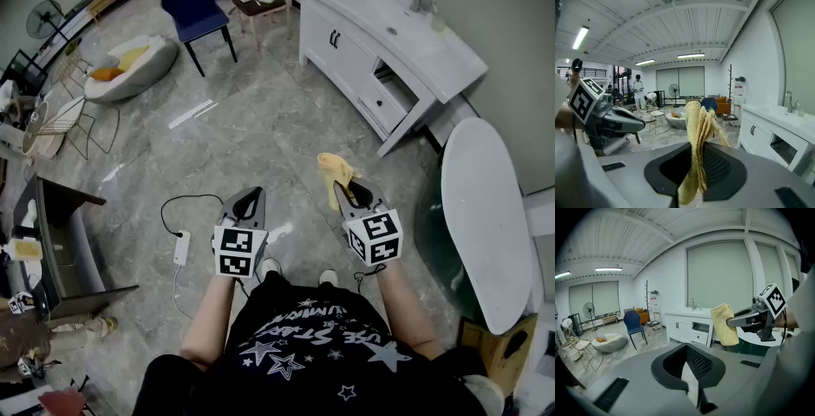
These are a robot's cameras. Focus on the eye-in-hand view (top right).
Q: Please determine whether the cloth at 698,128 is closer to the camera than the cabinet at 766,135.
[A] No
[B] Yes
A: [B]
Q: The point at 652,69 vs the point at 659,55: is the first one nearer the camera?
[A] No
[B] Yes
A: [A]
Q: What is the Euclidean distance between the cloth at 698,128 and the cabinet at 766,135?
[A] 0.51 meters
[B] 0.92 meters
A: [B]
Q: Is it the point at 720,166 or the point at 708,136 that's closer to the camera?
[A] the point at 720,166
[B] the point at 708,136
A: [A]
